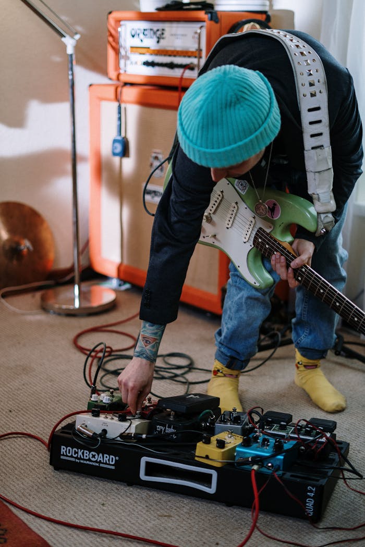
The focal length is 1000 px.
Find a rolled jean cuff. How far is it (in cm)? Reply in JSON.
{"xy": [231, 361], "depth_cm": 317.5}
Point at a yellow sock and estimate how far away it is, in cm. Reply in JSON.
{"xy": [317, 384], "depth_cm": 322.5}
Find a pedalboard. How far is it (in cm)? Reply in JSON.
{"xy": [207, 452], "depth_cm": 258.8}
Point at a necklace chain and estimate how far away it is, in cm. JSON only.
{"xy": [265, 176], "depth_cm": 297.7}
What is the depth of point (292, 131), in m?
2.74
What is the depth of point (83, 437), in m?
2.72
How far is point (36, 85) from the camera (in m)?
4.20
